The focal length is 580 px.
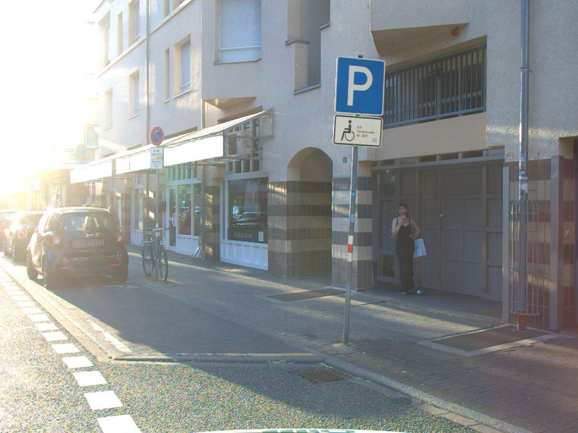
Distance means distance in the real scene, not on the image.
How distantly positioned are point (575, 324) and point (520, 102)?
9.13ft

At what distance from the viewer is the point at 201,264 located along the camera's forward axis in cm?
1602

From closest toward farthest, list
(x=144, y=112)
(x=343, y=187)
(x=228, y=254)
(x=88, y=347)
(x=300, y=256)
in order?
(x=88, y=347) < (x=343, y=187) < (x=300, y=256) < (x=228, y=254) < (x=144, y=112)

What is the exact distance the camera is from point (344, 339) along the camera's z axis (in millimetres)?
6986

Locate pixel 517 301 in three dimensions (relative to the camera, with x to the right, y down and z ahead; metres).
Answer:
(2.98, 1.06, 7.67)

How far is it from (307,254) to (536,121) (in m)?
6.71

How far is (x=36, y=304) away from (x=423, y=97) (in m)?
7.94

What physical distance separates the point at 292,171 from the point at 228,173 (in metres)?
3.60

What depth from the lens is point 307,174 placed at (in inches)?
526

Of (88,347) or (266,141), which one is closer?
(88,347)

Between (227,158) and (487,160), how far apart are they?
5782mm

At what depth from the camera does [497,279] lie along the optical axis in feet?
32.1

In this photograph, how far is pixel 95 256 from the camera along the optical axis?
11.8 meters

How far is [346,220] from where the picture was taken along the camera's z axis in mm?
10946

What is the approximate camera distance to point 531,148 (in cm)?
749

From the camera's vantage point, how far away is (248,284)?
1196cm

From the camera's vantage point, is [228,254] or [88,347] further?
[228,254]

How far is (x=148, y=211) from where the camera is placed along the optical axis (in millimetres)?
20698

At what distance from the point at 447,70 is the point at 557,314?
16.3 feet

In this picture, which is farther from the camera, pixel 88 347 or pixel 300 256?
pixel 300 256

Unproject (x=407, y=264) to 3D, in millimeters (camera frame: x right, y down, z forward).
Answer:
(2079, 800, 10278)

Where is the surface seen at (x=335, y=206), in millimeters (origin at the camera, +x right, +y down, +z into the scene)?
(893, -187, 11241)

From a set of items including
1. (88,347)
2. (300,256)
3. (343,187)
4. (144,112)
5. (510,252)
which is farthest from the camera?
(144,112)
